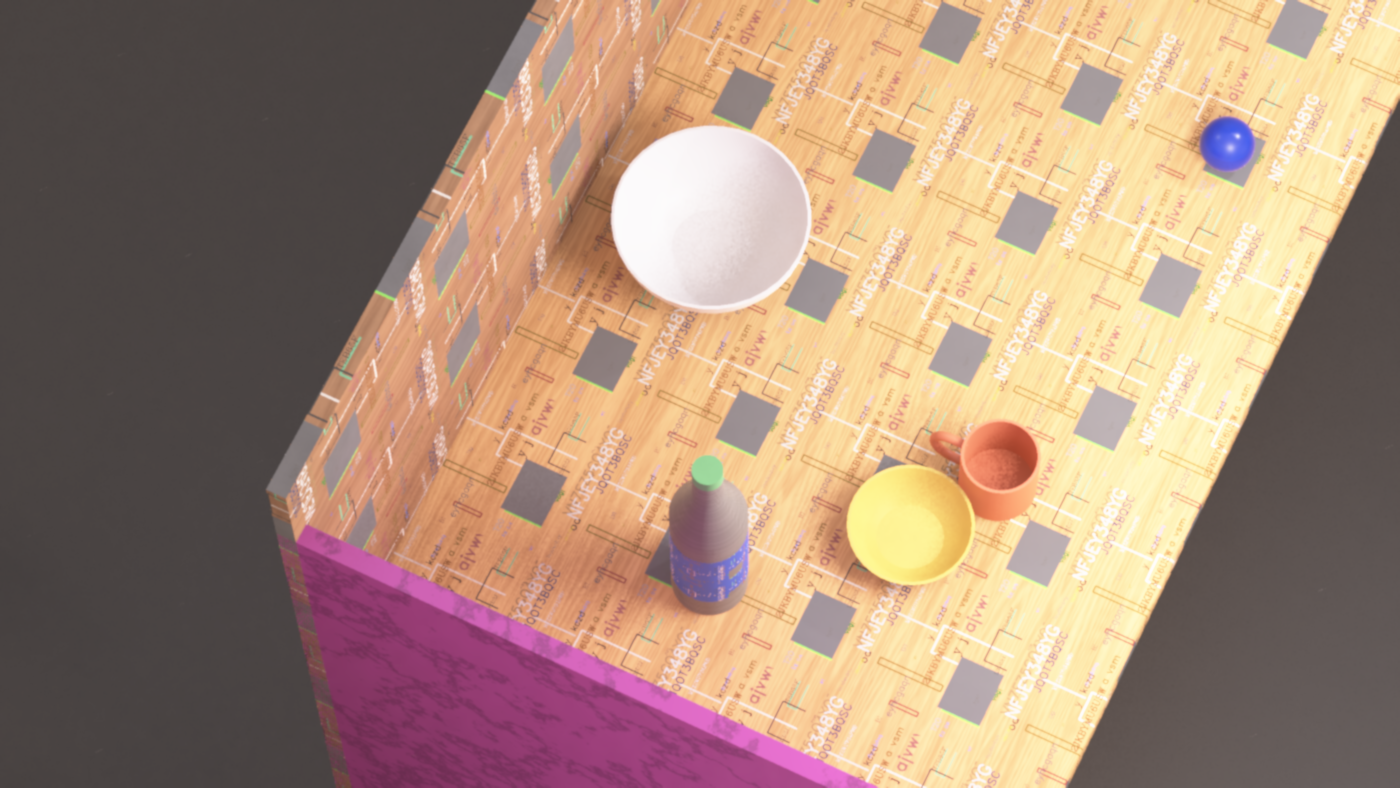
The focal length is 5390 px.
How much farther the spot at (1361, 216) is than the bowl at (711, 219) from the camera: 1.0 metres.
The depth of the bottle at (708, 540) is 5.1 metres.
Straight-line distance, the bowl at (711, 219) to the ball at (1227, 144): 0.5 metres.
Seen from the camera, the ball at (1227, 144) lies at a depth of 5.4 metres.
The distance between the lens and the spot at (998, 504) is 5.3 metres.
